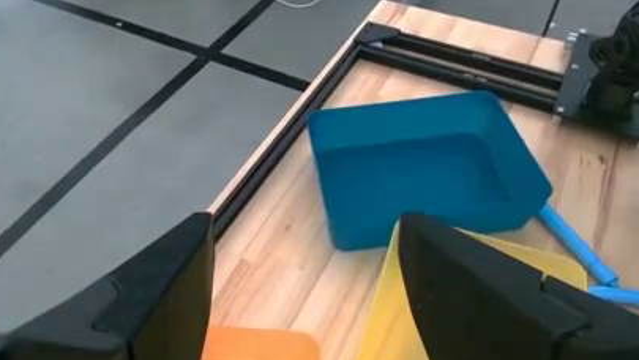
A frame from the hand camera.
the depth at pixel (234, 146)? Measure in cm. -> 193.9 centimetres
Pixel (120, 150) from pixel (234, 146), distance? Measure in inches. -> 17.5 inches
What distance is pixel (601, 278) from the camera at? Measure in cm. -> 58.6 centimetres
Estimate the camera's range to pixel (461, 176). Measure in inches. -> 27.5 inches
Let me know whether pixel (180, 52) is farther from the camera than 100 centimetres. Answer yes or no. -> yes
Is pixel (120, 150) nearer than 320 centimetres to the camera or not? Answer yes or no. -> yes
